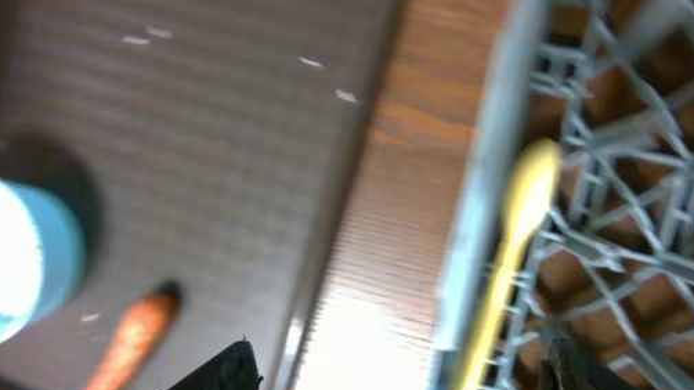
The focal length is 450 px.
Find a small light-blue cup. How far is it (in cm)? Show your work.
Location: (20, 249)
Edges: (20, 184), (20, 329)
Size in the image = 329 - 184 = 145 px
Real size ≈ 10.1 cm
Distance from the camera = focal length · real size / size in the image = 450 · 10.1 / 145 = 31.3 cm
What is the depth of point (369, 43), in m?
0.284
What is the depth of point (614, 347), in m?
0.263
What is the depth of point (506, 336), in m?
0.267
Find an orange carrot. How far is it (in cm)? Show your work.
Location: (145, 320)
Edges: (108, 351), (136, 371)
Size in the image = √((136 - 108)² + (371 - 351)²) = 34 px
Real size ≈ 2.4 cm
Distance from the camera = focal length · real size / size in the image = 450 · 2.4 / 34 = 31.8 cm
